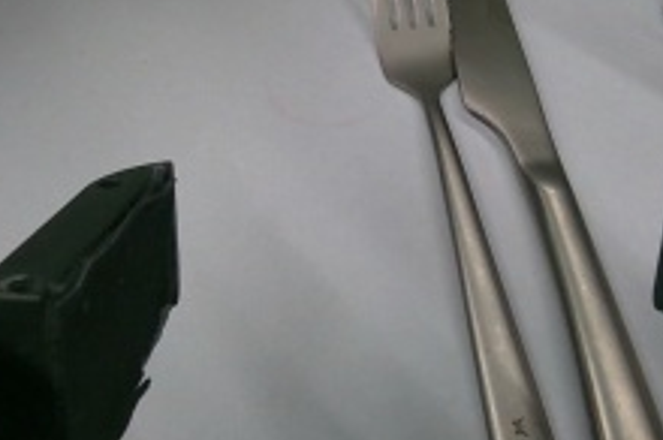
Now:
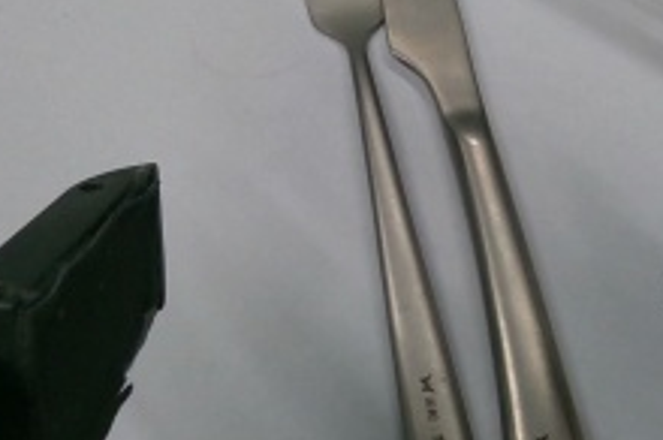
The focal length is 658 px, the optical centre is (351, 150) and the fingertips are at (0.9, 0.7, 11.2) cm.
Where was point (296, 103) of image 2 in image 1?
[373, 150]
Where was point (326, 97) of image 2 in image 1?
[402, 146]
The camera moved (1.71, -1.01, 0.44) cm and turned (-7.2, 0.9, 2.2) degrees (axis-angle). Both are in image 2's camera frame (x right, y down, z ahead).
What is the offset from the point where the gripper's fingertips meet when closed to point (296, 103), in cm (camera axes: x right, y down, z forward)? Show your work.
Same point in image 1: (373, 150)
Lens distortion: small
With the camera's turn undone = (373, 150) rotated by (7.2, -0.9, -2.2) degrees = (361, 66)
Shift in x = 361 − 296 = 65 px
Pixels from centre = 361 − 351 = 10 px
Depth = (focal length × move right − pixels from centre × move ahead) ÷ shift = (658 × 1.71 − 10 × 0.44) ÷ 65 = (1125.18 − 4.4) ÷ 65 = 1120.78 ÷ 65 = 17.2 cm
Right of the camera = (x − centre x) × depth ÷ focal length = (296 − 351) × 17.2 ÷ 658 = -1.4 cm
Down from the camera = (y − centre y) × depth ÷ focal length = (103 − 150) × 17.2 ÷ 658 = -1.2 cm
Offset = (right, down, depth) − fingertips = (-1.4, -1.2, 17.2) − (0.9, 0.7, 11.2) = (-2.3, -1.9, 6.0) cm
Between the fingers? no
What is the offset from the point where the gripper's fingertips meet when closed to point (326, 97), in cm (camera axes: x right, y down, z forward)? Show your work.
Same point in image 1: (402, 146)
Lens distortion: small
With the camera's turn undone = (402, 146) rotated by (7.2, -0.9, -2.2) degrees = (390, 61)
Shift in x = 390 − 326 = 64 px
Pixels from centre = 390 − 351 = 39 px
Depth = (focal length × move right − pixels from centre × move ahead) ÷ shift = (658 × 1.71 − 39 × 0.44) ÷ 64 = (1125.18 − 17.16) ÷ 64 = 1108.02 ÷ 64 = 17.3 cm
Right of the camera = (x − centre x) × depth ÷ focal length = (326 − 351) × 17.3 ÷ 658 = -0.7 cm
Down from the camera = (y − centre y) × depth ÷ focal length = (97 − 150) × 17.3 ÷ 658 = -1.4 cm
Offset = (right, down, depth) − fingertips = (-0.7, -1.4, 17.3) − (0.9, 0.7, 11.2) = (-1.6, -2.1, 6.1) cm
Between the fingers? no
